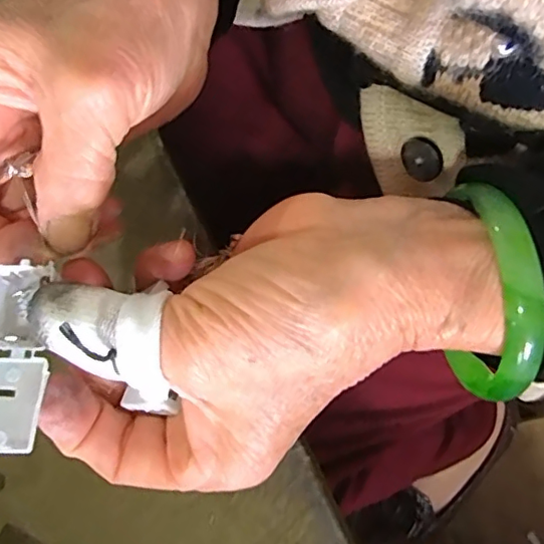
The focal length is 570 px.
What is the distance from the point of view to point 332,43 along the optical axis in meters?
0.248

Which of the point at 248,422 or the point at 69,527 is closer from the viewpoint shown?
the point at 248,422

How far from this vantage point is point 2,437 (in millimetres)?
172

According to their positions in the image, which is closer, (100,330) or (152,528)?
(100,330)

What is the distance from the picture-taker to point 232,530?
0.229 meters

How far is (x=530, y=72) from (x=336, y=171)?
0.600 feet

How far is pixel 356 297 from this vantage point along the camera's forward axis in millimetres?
155

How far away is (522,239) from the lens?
0.566ft

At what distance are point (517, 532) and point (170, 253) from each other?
0.610 m

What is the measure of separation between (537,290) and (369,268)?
2.12 inches

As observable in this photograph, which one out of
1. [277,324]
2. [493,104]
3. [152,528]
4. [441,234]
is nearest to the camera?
[277,324]

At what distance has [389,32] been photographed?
0.202 m

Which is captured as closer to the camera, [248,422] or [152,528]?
[248,422]

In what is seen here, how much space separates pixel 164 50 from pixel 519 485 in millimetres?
654

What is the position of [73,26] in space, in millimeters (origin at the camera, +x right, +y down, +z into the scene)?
(-58, -72, 163)

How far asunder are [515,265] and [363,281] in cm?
5.2

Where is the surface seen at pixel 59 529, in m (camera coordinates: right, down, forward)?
(-0.084, 0.101, 0.238)

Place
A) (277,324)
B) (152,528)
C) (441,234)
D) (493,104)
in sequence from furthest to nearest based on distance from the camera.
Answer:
(152,528) → (493,104) → (441,234) → (277,324)

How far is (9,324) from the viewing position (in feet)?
0.622

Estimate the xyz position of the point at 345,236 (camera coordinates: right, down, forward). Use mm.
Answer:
(21, -11, 164)

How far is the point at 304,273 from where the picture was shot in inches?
6.04

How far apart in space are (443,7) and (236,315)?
136 millimetres

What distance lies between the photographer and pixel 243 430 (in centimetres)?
17.0
